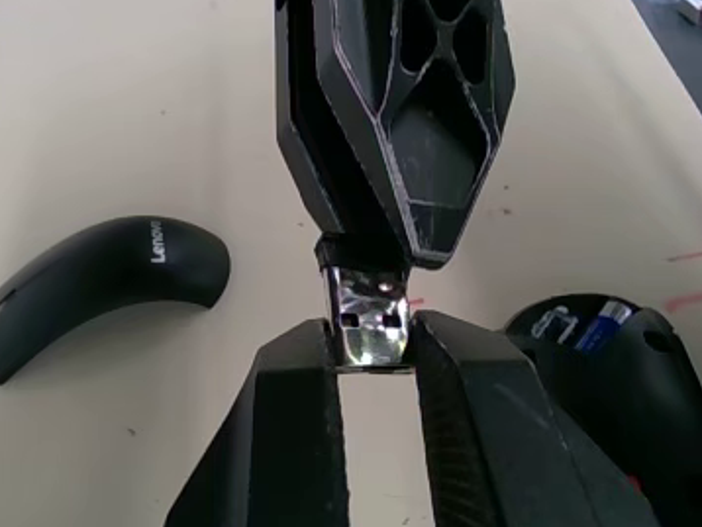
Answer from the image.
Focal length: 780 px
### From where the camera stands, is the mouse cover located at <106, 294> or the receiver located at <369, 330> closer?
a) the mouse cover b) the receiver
b

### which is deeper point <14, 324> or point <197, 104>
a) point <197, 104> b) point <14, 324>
a

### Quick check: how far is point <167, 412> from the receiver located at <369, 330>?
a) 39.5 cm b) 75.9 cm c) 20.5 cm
c

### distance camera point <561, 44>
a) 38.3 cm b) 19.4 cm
a

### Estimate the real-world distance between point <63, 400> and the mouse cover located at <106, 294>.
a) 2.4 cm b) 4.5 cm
b

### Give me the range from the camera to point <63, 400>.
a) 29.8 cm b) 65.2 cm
a

